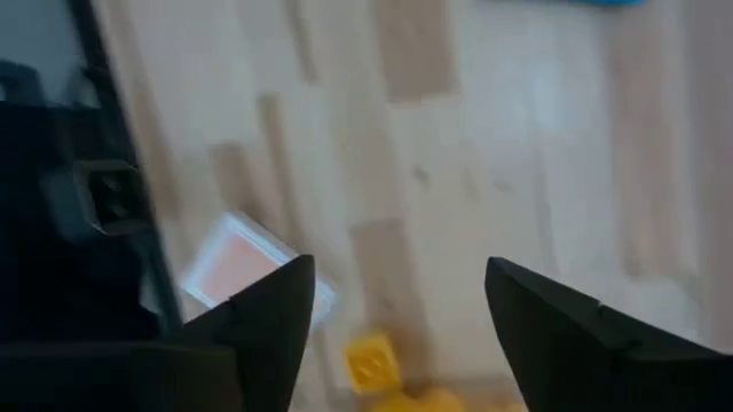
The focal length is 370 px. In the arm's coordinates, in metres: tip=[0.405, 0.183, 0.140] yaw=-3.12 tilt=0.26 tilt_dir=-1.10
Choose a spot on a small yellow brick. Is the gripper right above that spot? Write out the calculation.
Small yellow brick: pixel (372, 365)
Spot straight below the gripper: (406, 209)
Error right in the image ≈ -0.021 m
Error up in the image ≈ -0.107 m
Image right, in the arm's axes = (cos(yaw), sin(yaw)) = (cos(-3.12), sin(-3.12)) = (-1.000, -0.022)
Image up, in the arm's axes = (-sin(yaw), cos(yaw)) = (0.022, -1.000)
Move = error right * image right + error up * image up = -0.021 * (-1.000, -0.022) + (-0.107) * (0.022, -1.000) = (0.019, 0.107) m
Target = tip + move = (0.405, 0.183) + (0.019, 0.107) = (0.424, 0.290) m
Length of the move = sqrt(0.019^2 + 0.107^2) = 0.109 m
Lined up (within 0.02 m)? 0.109 >= 0.02, so no
